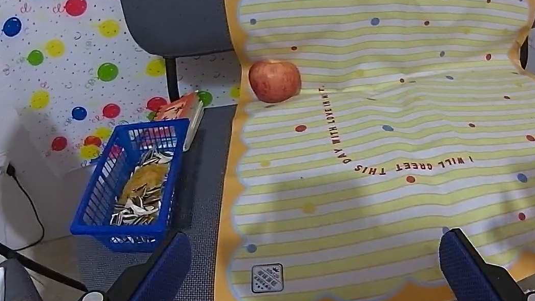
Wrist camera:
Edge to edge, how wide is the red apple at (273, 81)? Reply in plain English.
Measured across, the red apple at (273, 81) comes to 8.4 cm.
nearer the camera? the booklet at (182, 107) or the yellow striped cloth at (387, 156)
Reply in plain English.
The booklet at (182, 107) and the yellow striped cloth at (387, 156) differ in depth, and the closer of them is the yellow striped cloth.
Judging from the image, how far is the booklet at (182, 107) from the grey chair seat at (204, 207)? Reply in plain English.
The direct distance between the booklet at (182, 107) and the grey chair seat at (204, 207) works out to 18.5 cm.
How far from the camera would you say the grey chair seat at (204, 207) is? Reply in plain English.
The distance from the camera to the grey chair seat at (204, 207) is 33.7 cm.
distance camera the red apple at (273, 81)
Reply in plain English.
From where the picture was taken, the red apple at (273, 81) is about 47.2 cm away.
